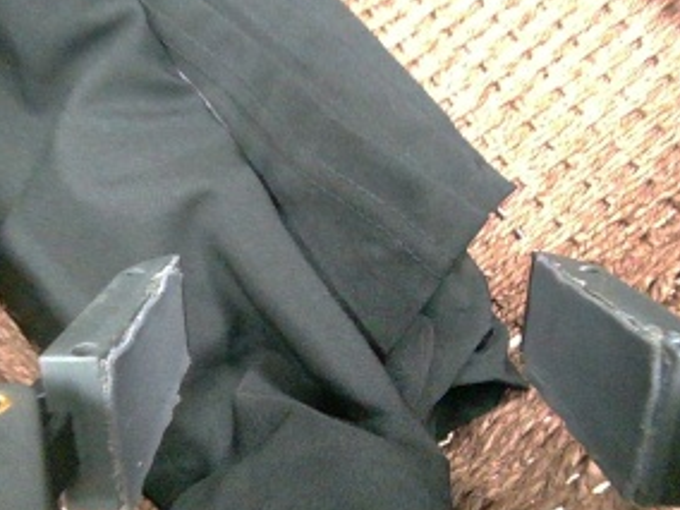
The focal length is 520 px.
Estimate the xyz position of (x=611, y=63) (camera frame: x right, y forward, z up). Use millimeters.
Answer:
(135, 264, 95)

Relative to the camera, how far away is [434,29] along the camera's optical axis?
255 mm

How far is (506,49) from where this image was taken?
0.26 meters

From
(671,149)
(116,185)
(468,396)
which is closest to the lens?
(116,185)

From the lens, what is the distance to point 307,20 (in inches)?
6.28

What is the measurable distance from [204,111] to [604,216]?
0.605 ft

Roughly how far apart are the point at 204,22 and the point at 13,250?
8.9 centimetres

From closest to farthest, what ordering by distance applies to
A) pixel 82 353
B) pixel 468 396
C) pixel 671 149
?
pixel 82 353 < pixel 468 396 < pixel 671 149

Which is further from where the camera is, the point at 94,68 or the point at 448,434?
the point at 448,434

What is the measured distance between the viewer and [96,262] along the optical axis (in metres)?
0.14

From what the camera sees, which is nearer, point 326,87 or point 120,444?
point 120,444

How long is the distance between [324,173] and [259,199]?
0.061 ft

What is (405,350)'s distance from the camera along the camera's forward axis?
5.91 inches

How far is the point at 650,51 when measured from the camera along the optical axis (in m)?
0.27

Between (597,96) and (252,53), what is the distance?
7.23 inches

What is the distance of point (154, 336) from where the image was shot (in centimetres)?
7.9

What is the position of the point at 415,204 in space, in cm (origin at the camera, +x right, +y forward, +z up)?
(1.9, 13.3, 1.3)

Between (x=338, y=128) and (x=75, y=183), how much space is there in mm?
71

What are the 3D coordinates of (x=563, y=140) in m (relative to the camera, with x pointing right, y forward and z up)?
(0.105, 0.250, 0.054)

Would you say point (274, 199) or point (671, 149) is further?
point (671, 149)

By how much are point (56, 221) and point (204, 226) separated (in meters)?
0.04

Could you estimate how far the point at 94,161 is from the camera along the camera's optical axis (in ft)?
0.44

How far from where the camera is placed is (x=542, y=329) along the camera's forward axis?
9.6 centimetres
